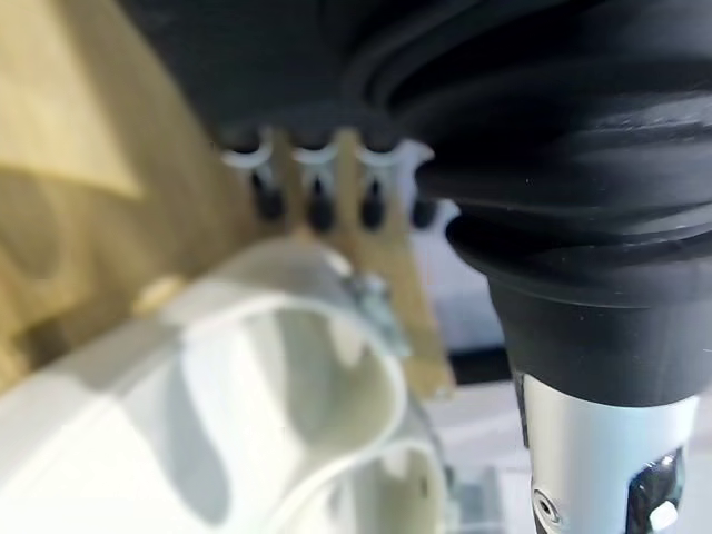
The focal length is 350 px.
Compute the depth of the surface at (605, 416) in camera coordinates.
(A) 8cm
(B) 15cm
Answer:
A
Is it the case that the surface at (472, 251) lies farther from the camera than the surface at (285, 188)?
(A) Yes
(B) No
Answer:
B
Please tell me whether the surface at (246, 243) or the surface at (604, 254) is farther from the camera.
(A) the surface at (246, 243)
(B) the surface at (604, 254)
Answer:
A
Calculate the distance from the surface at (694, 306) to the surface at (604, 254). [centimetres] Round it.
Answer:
2cm.
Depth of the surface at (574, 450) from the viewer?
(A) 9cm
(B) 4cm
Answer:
A
